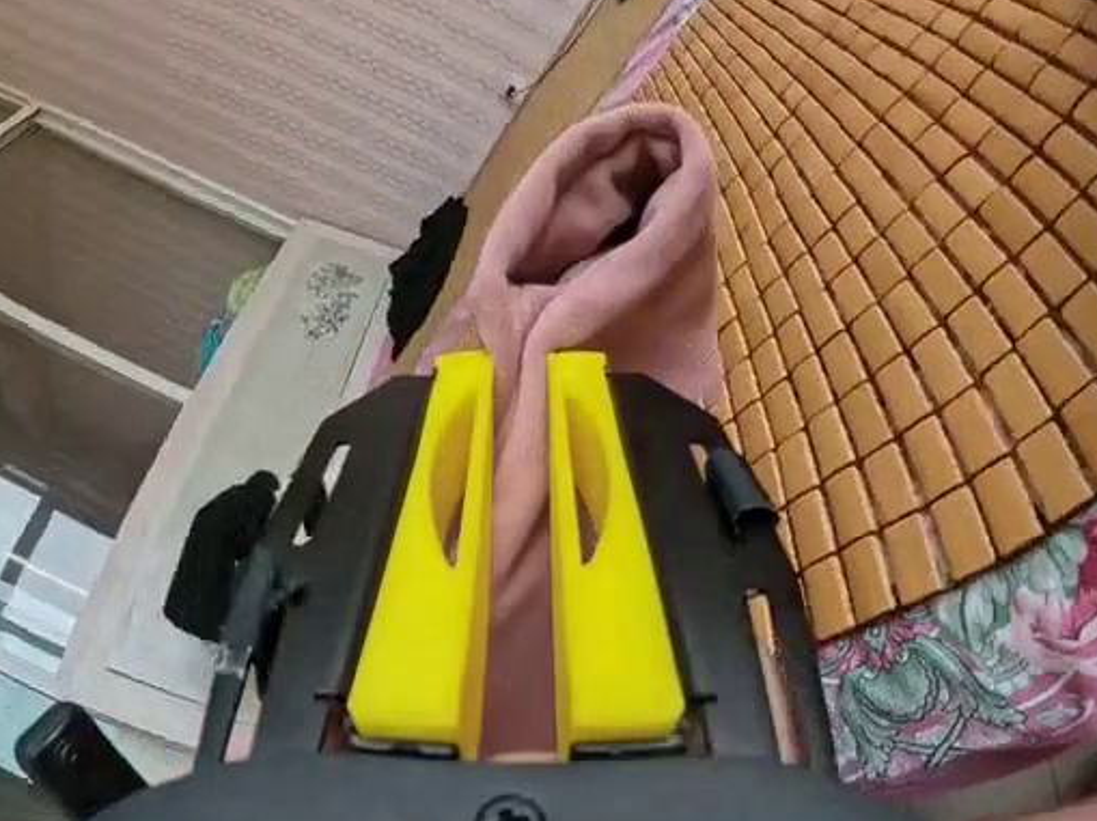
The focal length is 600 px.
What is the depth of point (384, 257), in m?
2.387
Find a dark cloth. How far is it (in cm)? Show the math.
Pixel: (421, 268)
Endpoints: (388, 334), (457, 197)
Span in pixels = √((457 − 388)² + (334 − 197)²) = 153 px
Actual span ≈ 52.9 cm
Distance from the camera = focal length × actual span / span in pixels = 600 × 52.9 / 153 = 207.5 cm
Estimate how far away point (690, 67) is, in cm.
75.2
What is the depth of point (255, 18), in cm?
184.3
